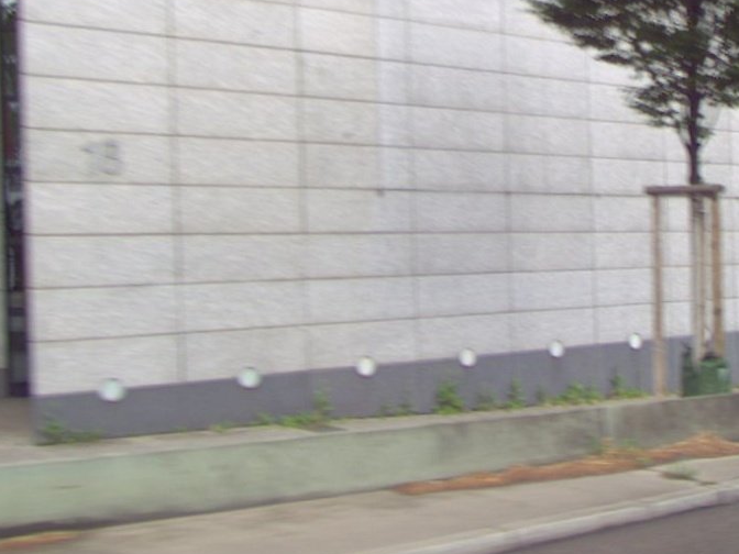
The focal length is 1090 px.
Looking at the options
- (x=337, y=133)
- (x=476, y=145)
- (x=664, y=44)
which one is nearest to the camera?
(x=664, y=44)

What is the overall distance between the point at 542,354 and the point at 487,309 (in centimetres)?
105

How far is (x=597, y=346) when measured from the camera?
47.9 ft

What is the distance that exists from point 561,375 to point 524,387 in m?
0.67

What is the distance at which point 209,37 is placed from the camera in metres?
11.7

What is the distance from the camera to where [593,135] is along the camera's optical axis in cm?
1472

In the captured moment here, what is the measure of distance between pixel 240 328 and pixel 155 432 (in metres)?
1.40

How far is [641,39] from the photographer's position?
10.1 metres

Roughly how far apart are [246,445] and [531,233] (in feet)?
17.6

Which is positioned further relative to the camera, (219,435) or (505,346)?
(505,346)

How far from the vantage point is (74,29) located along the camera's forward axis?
36.0ft

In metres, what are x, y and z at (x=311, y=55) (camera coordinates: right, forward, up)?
(-0.63, 12.38, 2.41)

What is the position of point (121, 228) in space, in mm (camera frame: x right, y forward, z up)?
(-2468, 11204, 471)

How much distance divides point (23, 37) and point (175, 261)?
2544 millimetres

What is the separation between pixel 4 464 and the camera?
374 inches

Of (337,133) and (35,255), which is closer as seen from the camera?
(35,255)

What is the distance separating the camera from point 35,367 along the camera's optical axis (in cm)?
1072

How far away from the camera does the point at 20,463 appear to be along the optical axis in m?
9.52

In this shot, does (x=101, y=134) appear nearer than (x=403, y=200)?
Yes

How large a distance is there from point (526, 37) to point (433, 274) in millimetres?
3361

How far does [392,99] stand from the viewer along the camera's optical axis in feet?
42.6

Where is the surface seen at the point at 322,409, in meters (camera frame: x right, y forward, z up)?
(-0.50, 12.27, -1.42)

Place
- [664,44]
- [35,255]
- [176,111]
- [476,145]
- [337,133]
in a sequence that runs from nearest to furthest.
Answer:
[664,44], [35,255], [176,111], [337,133], [476,145]
